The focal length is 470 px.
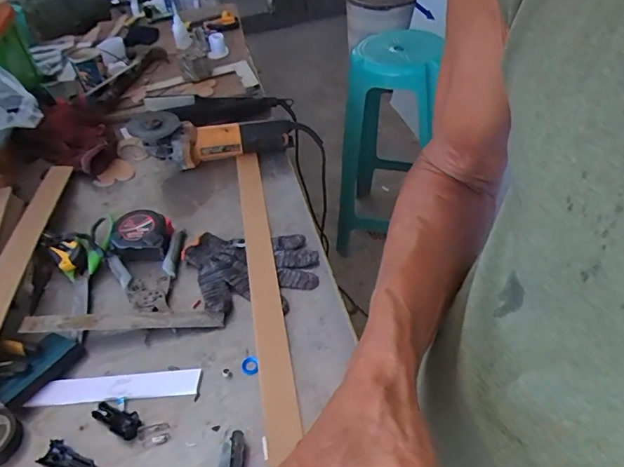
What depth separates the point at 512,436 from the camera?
23.9 centimetres

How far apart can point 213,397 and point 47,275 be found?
333mm

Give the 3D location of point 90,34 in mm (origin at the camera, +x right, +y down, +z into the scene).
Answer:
(-618, -554, 1309)

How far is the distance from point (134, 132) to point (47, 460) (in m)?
0.51

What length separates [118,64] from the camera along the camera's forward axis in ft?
3.76

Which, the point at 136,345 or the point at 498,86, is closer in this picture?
the point at 498,86

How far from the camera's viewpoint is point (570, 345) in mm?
230

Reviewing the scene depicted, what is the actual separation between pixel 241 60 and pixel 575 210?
107.3 cm

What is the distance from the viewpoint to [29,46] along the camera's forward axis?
3.806ft

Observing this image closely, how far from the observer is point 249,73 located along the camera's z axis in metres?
1.09

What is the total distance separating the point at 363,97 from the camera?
1365 millimetres

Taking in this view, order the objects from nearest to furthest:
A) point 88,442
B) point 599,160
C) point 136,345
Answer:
point 599,160, point 88,442, point 136,345

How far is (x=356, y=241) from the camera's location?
68.08 inches

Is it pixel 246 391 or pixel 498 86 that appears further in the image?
pixel 246 391

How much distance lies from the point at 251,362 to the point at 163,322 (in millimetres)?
129

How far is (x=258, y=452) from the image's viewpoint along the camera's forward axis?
19.21 inches

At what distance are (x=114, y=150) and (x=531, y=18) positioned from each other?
841 millimetres

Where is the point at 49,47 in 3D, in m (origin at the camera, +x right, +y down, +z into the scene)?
(-0.684, -0.485, 1.224)

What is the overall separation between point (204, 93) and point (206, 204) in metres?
0.37

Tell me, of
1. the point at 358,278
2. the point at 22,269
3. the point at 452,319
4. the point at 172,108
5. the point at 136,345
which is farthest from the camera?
the point at 358,278

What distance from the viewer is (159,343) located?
599 mm

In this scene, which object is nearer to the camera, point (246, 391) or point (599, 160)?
point (599, 160)

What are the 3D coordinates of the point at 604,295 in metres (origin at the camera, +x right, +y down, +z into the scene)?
(0.126, 0.027, 0.201)
